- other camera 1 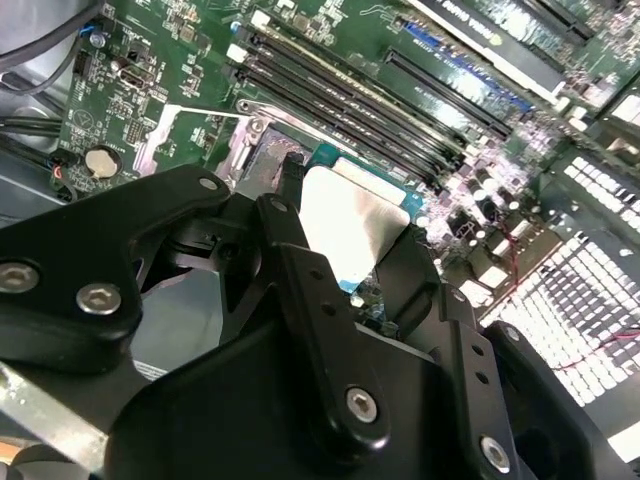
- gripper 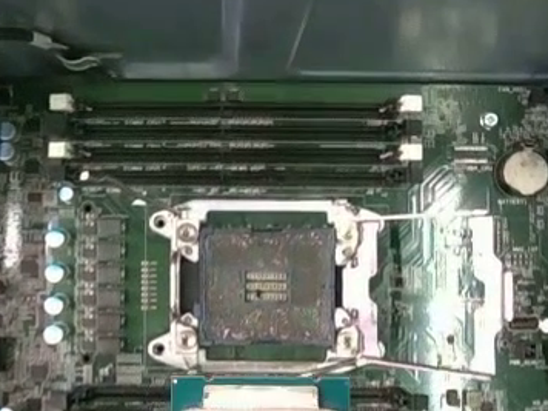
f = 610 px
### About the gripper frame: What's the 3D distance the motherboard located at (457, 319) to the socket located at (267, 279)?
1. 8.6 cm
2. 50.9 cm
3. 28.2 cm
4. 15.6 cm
1

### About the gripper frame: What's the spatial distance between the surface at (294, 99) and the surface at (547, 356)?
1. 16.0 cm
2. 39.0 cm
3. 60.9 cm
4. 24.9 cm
1

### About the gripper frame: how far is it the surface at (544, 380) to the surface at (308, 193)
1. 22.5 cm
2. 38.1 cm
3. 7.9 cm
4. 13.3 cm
4

